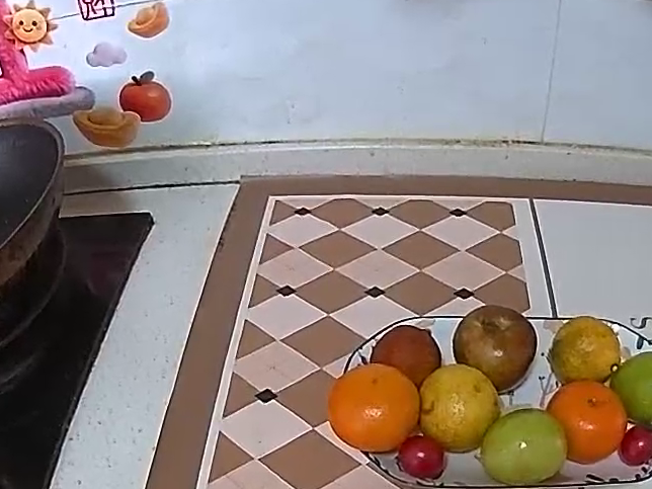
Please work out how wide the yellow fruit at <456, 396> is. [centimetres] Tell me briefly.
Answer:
Measured across, the yellow fruit at <456, 396> comes to 5.6 cm.
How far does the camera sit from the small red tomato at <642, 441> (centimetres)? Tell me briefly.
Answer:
The small red tomato at <642, 441> has a depth from the camera of 42.2 cm.
